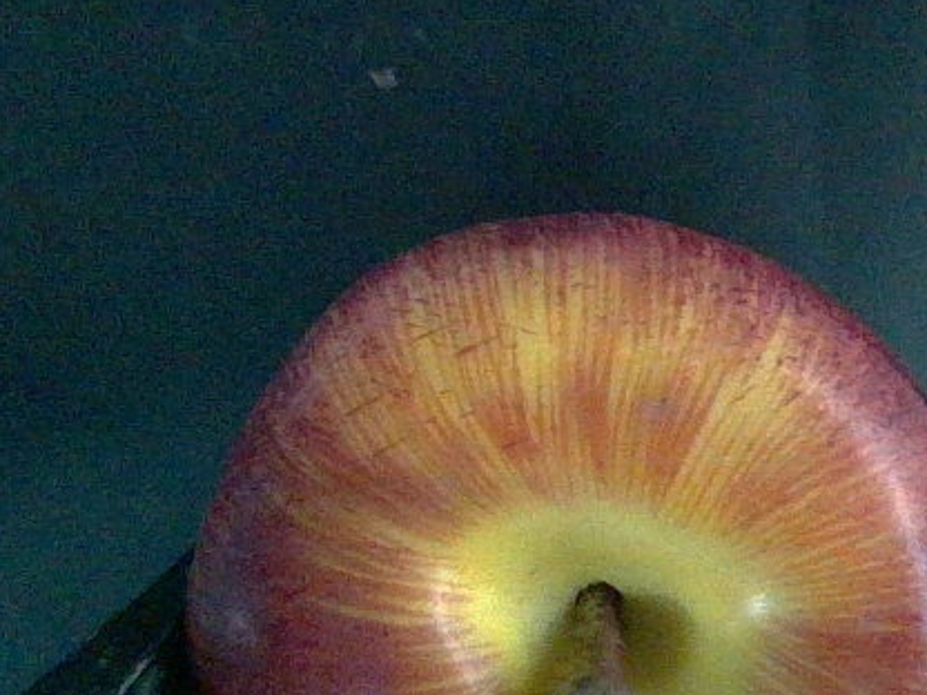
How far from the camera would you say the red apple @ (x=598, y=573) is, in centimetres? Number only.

7.0

